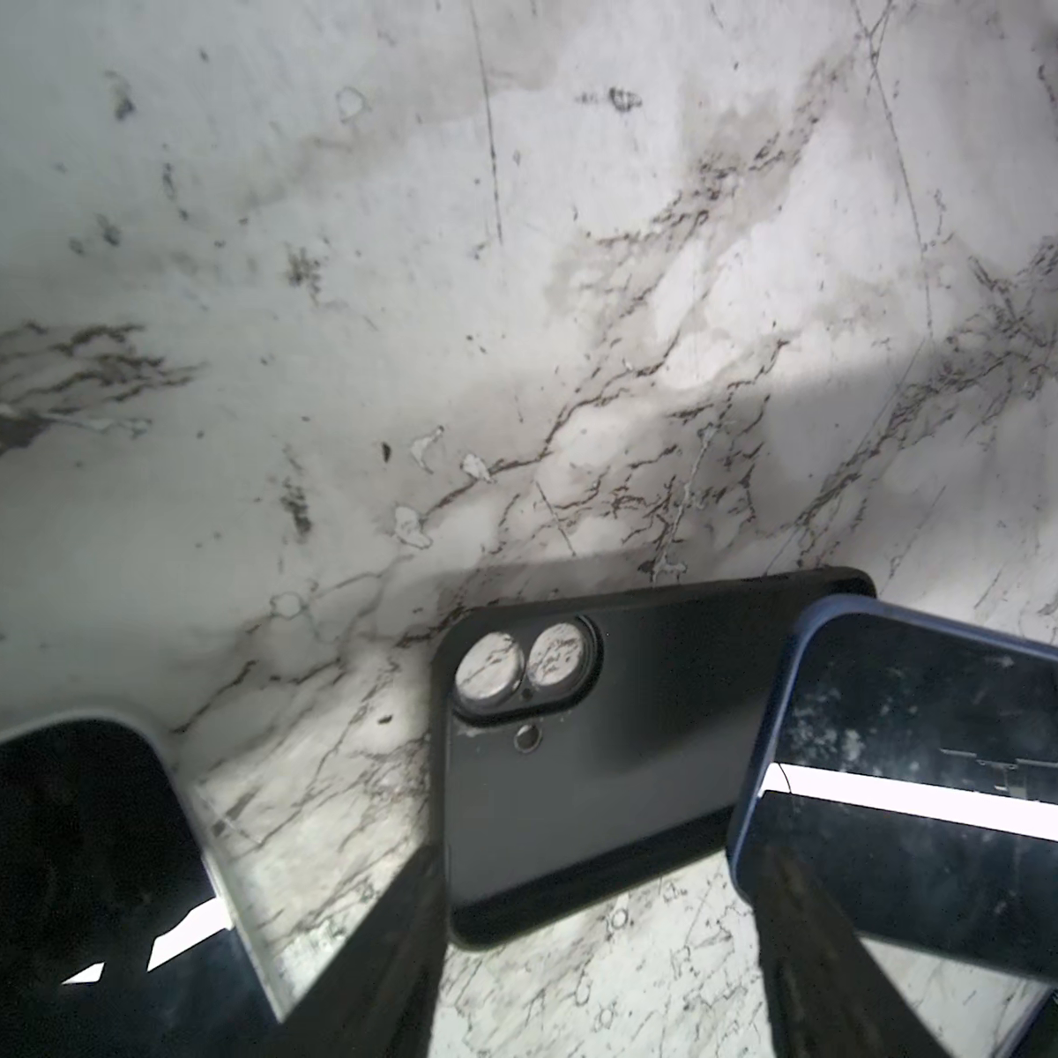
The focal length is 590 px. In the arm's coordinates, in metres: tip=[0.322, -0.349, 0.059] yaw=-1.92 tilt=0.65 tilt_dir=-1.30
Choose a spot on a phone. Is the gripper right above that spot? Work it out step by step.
Phone: at (1046, 813)
Where the gripper would land: (472, 756)
Gap right in the image ≈ 0.100 m
Gap up in the image ≈ -0.007 m
Image right, in the arm's axes = (cos(yaw), sin(yaw)) = (cos(-1.92), sin(-1.92)) = (-0.342, -0.940)
Image up, in the arm's axes = (-sin(yaw), cos(yaw)) = (0.940, -0.342)
Move = gap right × image right + gap up × image up = 0.100 × (-0.342, -0.940) + (-0.007) × (0.940, -0.342) = (-0.041, -0.092) m
Goal = tip + move = (0.322, -0.349) + (-0.041, -0.092) = (0.281, -0.441) m
Distance to move = √((-0.041)² + (-0.092)²) = 0.101 m
Lined up (within 0.02 m)? 0.101 ≥ 0.02, so no
